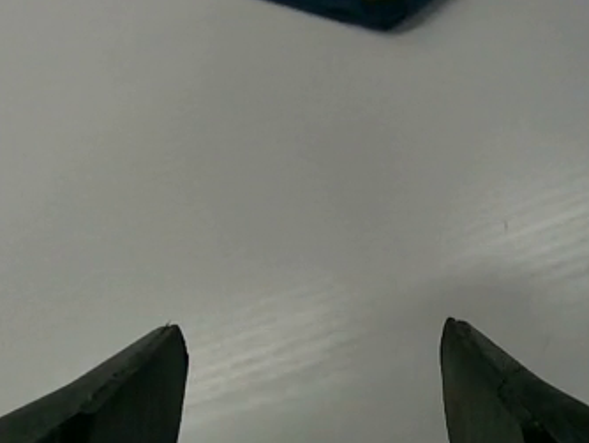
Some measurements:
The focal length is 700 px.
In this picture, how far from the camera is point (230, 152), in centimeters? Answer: 32.5 centimeters
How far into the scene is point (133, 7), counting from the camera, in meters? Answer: 0.349 meters
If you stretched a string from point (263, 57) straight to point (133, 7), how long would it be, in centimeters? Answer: 7.4 centimeters
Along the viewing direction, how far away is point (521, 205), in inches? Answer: 11.2 inches
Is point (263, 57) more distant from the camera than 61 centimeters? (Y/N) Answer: N
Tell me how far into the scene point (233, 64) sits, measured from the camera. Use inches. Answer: 13.0 inches
